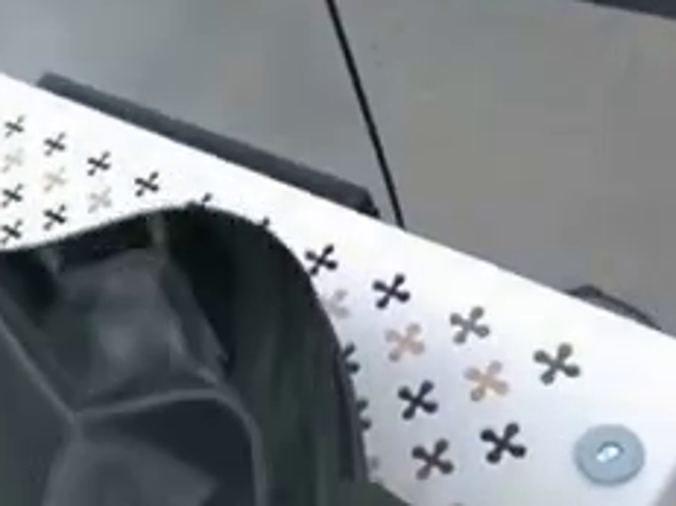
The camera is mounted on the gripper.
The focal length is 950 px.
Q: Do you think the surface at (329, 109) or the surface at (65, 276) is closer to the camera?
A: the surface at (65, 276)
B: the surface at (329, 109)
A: A
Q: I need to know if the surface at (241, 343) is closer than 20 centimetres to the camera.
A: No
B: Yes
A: B
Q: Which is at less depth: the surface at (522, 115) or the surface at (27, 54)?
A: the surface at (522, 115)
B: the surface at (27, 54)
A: A
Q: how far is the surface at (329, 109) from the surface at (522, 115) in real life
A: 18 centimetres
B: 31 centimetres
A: B
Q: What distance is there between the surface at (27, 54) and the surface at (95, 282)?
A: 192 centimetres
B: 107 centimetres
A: A
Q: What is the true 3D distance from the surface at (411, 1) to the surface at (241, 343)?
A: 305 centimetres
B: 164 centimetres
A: B
